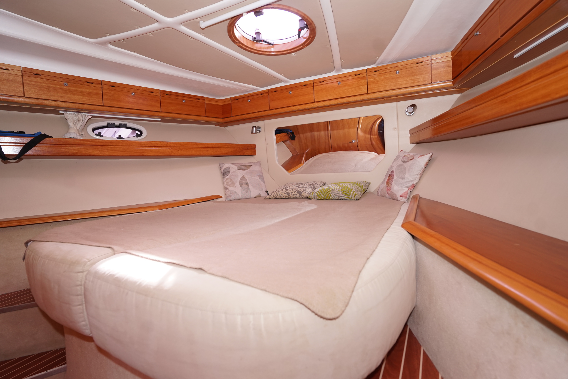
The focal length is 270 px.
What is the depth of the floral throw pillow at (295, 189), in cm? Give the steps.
Edge pixels: (265, 197), (325, 182)
Physical size ≈ 54.4 cm
Size in the image = √((325 - 265)² + (197 - 182)²) = 62 px
Depth = focal length · physical size / size in the image = 270 · 54.4 / 62 = 236.9 cm
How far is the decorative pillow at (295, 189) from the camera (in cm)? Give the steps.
Edge pixels: (265, 197), (326, 182)
Physical size ≈ 54.5 cm
Size in the image = √((326 - 265)² + (197 - 182)²) = 63 px
Depth = focal length · physical size / size in the image = 270 · 54.5 / 63 = 233.6 cm
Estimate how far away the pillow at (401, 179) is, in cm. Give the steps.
Edge pixels: (376, 194), (432, 153)
Physical size ≈ 47.6 cm
Size in the image = √((432 - 376)² + (194 - 153)²) = 69 px
Depth = focal length · physical size / size in the image = 270 · 47.6 / 69 = 186.3 cm
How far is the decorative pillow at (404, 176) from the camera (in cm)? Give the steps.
Edge pixels: (376, 194), (432, 153)
Physical size ≈ 47.5 cm
Size in the image = √((432 - 376)² + (194 - 153)²) = 69 px
Depth = focal length · physical size / size in the image = 270 · 47.5 / 69 = 185.9 cm
